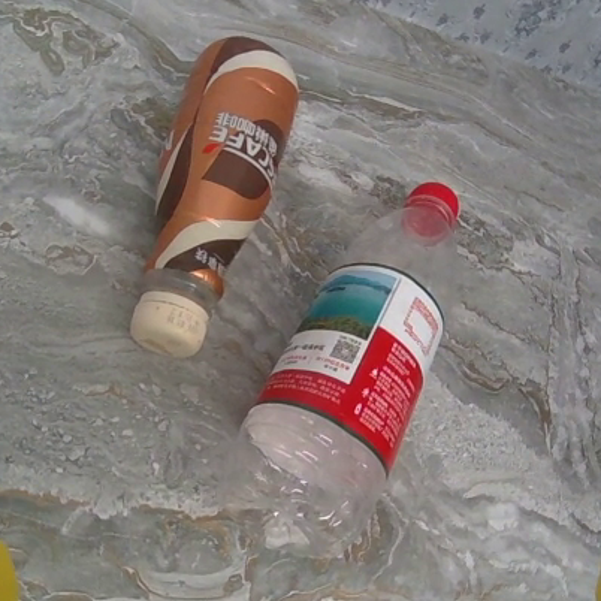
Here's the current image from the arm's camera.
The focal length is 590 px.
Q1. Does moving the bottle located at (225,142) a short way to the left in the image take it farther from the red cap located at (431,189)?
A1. Yes.

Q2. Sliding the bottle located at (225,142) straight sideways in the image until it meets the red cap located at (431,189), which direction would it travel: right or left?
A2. Right.

